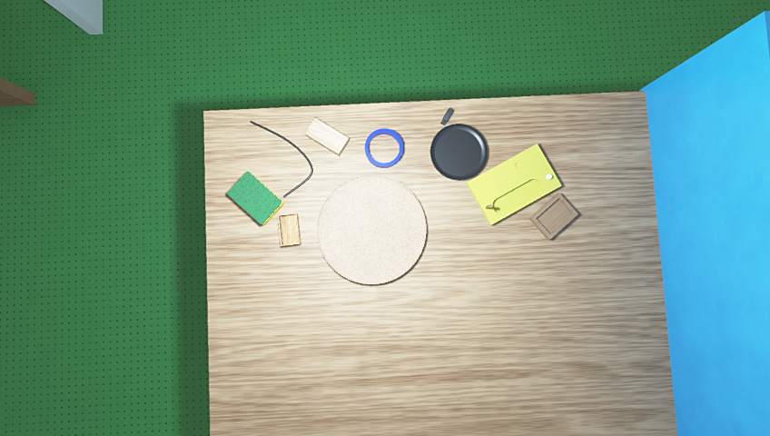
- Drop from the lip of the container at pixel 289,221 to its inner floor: 0.8 inches
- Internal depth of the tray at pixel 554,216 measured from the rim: 0.3 inches
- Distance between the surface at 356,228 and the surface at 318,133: 9.7 inches
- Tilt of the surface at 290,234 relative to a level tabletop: 0°
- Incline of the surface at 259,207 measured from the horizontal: 0°
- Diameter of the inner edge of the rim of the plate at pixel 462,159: 5.4 inches
